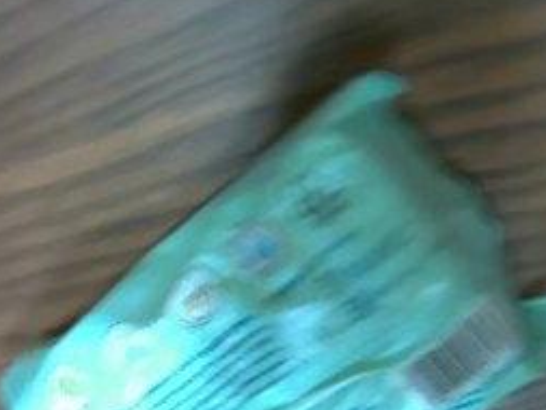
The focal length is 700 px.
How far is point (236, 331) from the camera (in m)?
0.140
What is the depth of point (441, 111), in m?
0.155
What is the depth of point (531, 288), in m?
0.172
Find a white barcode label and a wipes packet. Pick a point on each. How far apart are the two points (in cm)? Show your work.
White barcode label: pixel (480, 348), depth: about 14.5 cm
Wipes packet: pixel (316, 329), depth: about 14.0 cm
Gap in the image plane: about 3.4 cm
Depth gap = 14.5 - 14.0 = 0.5 cm
Distance = sqrt(gap in the image plane^2 + depth gap^2) = sqrt(3.4^2 + 0.5^2) = 3.4 cm
